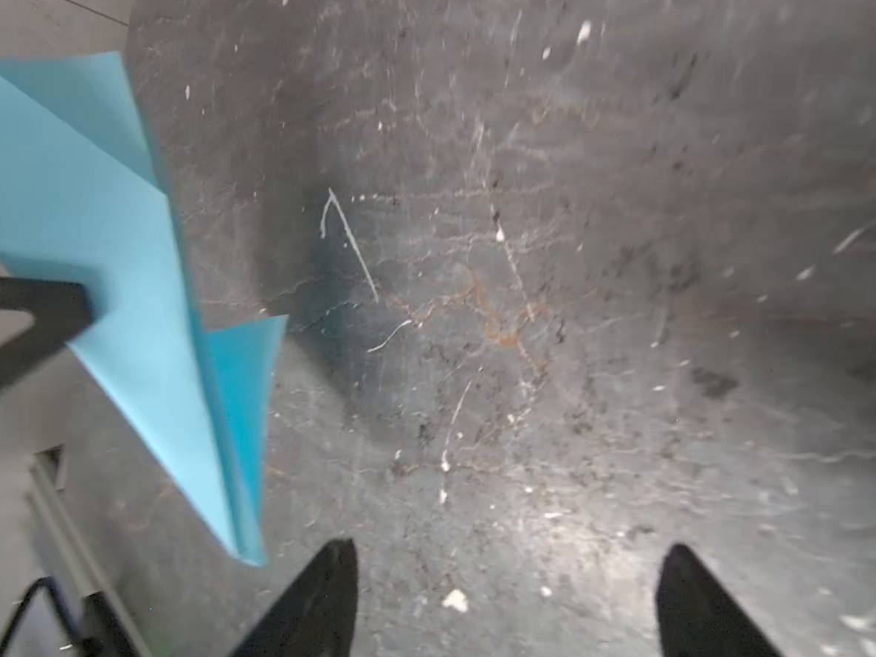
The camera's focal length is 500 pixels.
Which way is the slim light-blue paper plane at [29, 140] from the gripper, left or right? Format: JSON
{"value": "left"}
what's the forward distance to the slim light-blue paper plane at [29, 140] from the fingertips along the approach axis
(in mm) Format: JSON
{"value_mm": 120}
